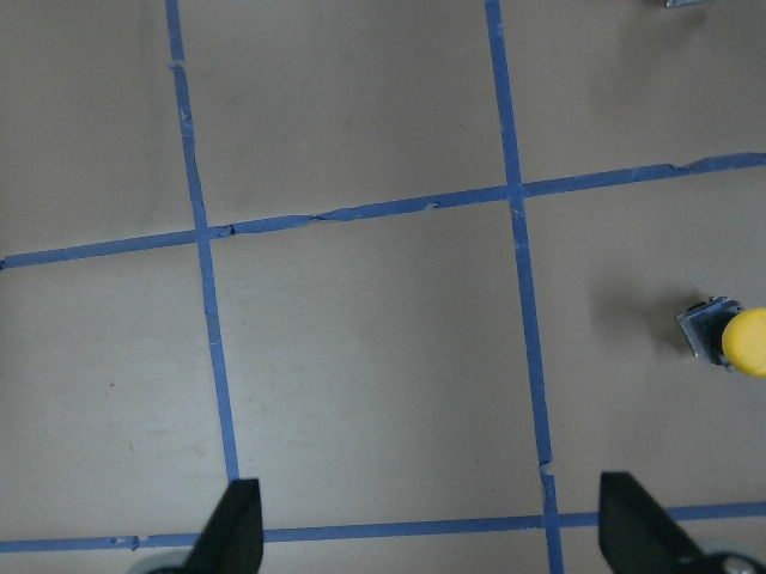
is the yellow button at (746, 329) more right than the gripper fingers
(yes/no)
Yes
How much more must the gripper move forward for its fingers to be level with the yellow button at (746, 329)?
15.2 cm forward.
